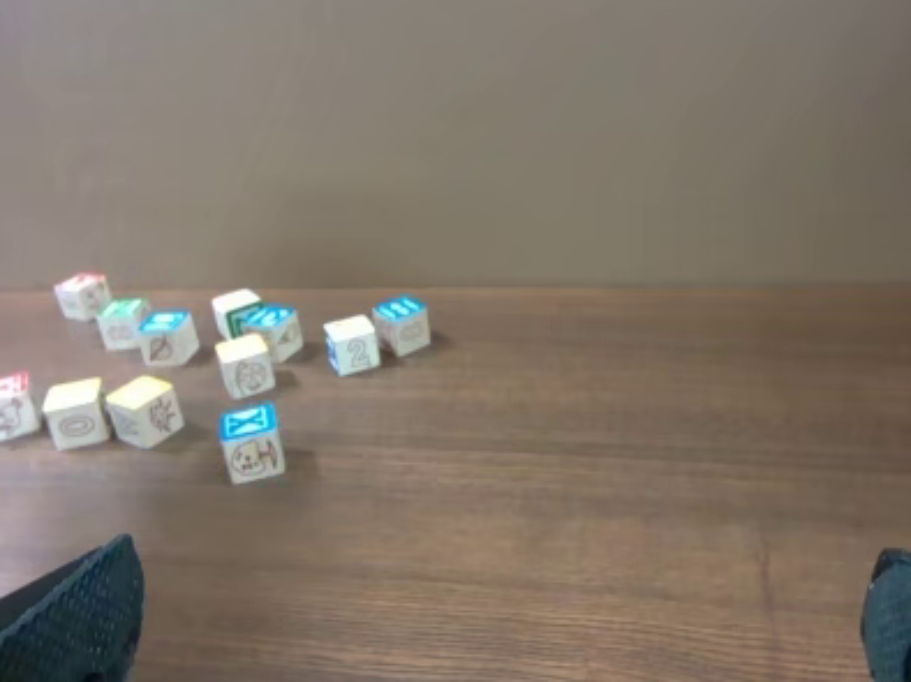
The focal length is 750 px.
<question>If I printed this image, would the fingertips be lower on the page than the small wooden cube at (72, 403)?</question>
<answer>yep</answer>
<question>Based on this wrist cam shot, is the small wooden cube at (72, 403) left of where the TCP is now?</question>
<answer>yep</answer>
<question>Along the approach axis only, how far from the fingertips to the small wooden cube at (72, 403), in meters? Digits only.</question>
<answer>0.311</answer>
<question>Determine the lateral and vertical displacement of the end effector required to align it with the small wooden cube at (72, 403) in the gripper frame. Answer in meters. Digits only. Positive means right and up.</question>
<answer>(-0.262, -0.166)</answer>
